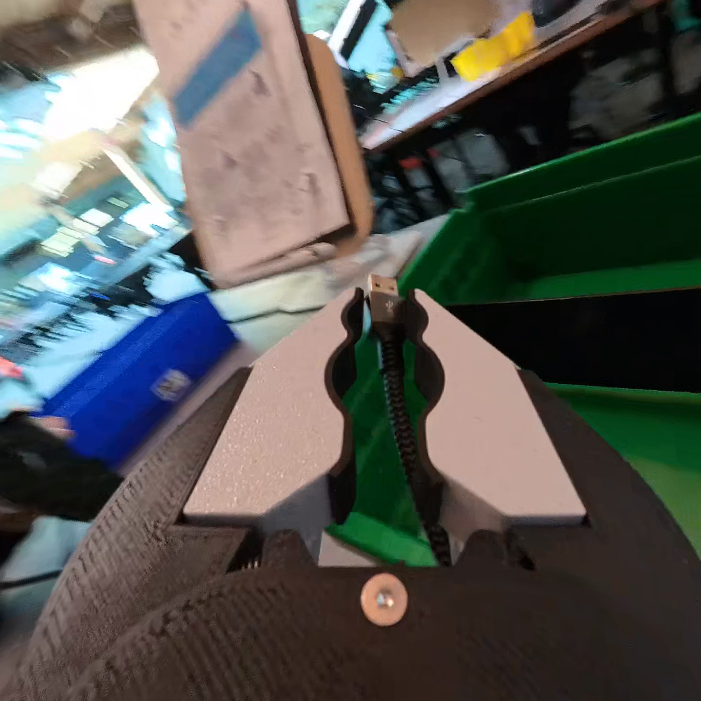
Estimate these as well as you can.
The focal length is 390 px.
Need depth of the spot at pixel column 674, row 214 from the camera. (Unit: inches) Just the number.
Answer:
10.0
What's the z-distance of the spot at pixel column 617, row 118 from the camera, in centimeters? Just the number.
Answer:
204.0
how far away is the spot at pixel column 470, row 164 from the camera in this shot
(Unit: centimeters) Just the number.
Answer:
287.6
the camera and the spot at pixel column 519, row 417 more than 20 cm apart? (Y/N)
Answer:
N
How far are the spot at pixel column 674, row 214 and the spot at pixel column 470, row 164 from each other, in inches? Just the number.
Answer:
119.8
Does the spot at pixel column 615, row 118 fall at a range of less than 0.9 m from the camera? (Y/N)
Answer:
N
